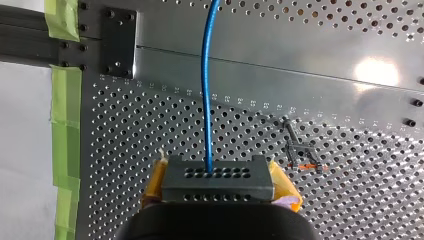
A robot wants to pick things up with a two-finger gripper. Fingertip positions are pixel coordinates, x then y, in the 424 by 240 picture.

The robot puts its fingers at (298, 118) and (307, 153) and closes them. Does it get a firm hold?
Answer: No

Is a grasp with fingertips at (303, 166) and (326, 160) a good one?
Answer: Yes

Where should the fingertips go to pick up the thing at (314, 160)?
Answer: [[291, 164], [331, 170]]

